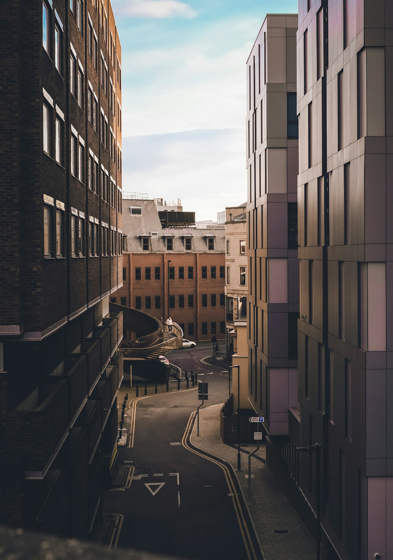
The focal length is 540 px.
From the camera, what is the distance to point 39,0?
12.9 meters

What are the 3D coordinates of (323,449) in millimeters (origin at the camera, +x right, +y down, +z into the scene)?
(4396, 5848, 18656)

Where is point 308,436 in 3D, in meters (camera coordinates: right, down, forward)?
(4.36, 6.08, 20.97)

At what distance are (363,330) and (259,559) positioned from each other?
433 inches

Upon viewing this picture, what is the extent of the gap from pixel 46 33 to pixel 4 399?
9.69 meters

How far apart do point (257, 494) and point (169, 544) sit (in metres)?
7.36

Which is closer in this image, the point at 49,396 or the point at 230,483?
the point at 49,396

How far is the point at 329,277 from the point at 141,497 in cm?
1573

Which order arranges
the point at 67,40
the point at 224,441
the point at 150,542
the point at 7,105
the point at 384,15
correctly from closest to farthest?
the point at 7,105
the point at 384,15
the point at 67,40
the point at 150,542
the point at 224,441

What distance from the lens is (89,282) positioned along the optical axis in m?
22.5

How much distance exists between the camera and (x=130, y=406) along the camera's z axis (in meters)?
46.2

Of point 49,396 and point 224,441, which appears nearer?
point 49,396

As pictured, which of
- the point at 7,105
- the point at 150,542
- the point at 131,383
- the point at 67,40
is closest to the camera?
the point at 7,105

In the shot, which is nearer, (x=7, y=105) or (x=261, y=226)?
(x=7, y=105)

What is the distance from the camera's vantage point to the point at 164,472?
101ft

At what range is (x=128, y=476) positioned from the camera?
30172mm

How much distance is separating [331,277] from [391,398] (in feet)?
16.1

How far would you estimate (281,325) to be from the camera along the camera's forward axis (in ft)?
91.9

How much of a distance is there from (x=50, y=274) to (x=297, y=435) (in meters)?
14.9

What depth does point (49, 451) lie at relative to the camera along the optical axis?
13.2m

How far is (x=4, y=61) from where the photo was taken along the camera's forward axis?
1213 centimetres

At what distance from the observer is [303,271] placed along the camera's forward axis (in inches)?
862

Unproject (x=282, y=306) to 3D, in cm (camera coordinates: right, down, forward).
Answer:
(445, 138, 2802)
